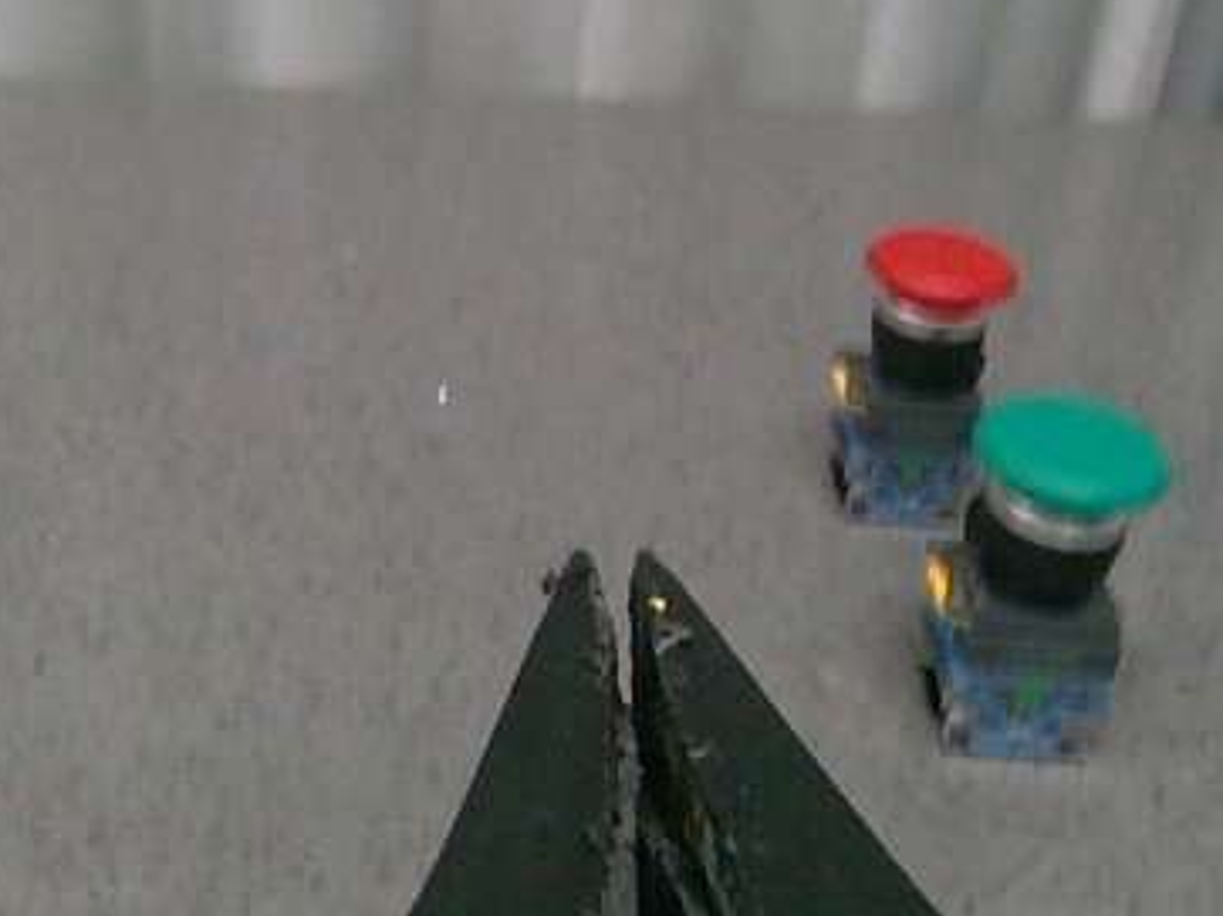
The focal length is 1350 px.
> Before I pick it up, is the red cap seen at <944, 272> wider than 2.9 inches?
No.
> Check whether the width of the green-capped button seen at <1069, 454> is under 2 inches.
Yes.
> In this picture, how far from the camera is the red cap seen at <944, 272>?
Around 13.6 inches.
